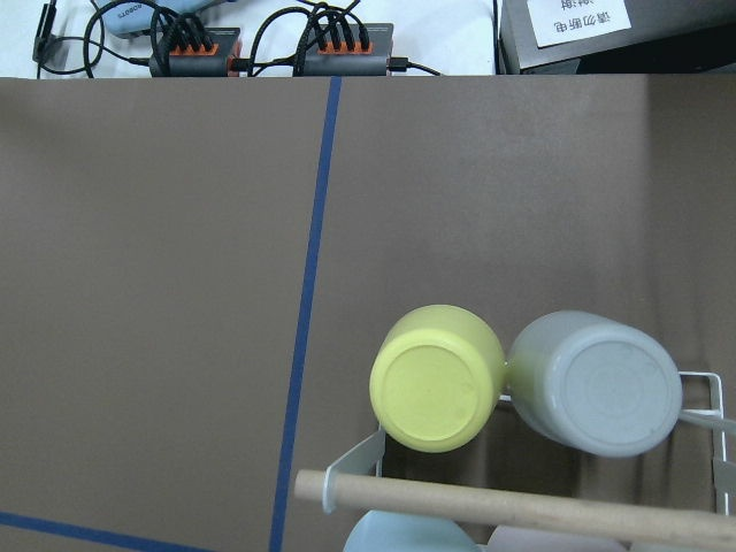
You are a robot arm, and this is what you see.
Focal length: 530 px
Of point (524, 363) and point (290, 252), the more distant from the viewpoint is point (290, 252).
The distance from the camera to point (246, 293) is 439mm.
Point (549, 206) sits 409mm from the camera.
